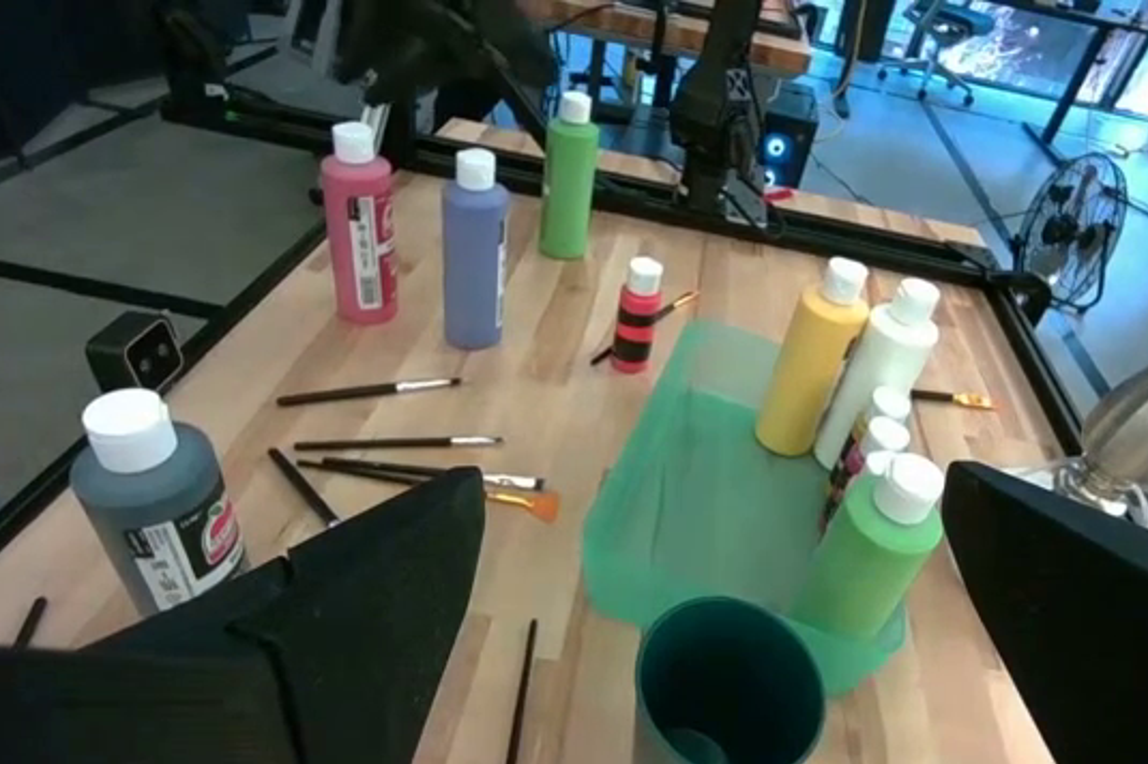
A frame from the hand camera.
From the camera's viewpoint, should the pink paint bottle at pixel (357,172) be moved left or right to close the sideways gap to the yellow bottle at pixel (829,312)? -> Right
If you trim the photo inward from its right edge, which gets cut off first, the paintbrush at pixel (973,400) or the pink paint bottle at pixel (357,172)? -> The paintbrush
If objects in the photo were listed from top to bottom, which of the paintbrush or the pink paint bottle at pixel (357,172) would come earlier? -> The pink paint bottle
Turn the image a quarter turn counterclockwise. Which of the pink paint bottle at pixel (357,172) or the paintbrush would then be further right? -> The paintbrush
